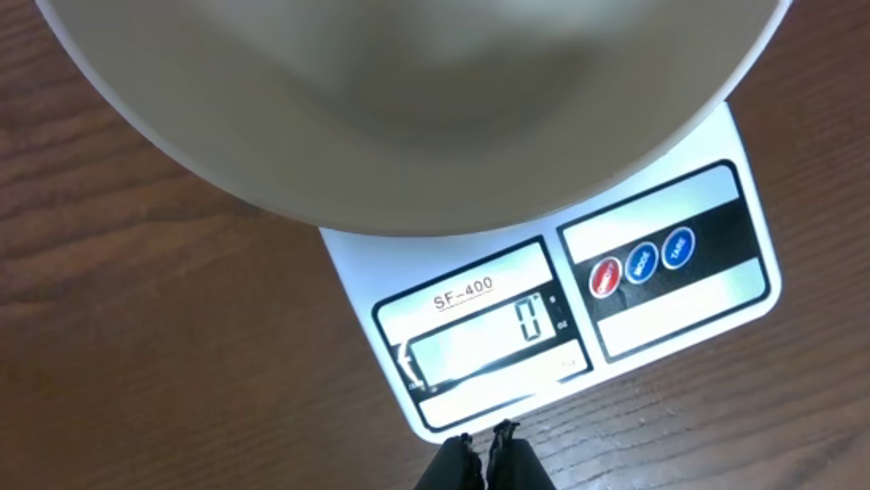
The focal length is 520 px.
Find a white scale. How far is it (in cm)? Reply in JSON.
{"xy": [514, 312], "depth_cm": 18.9}
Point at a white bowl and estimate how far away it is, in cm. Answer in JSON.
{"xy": [387, 116], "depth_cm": 16.4}
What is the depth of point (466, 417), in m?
0.196
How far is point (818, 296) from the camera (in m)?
0.207
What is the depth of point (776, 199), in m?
0.204
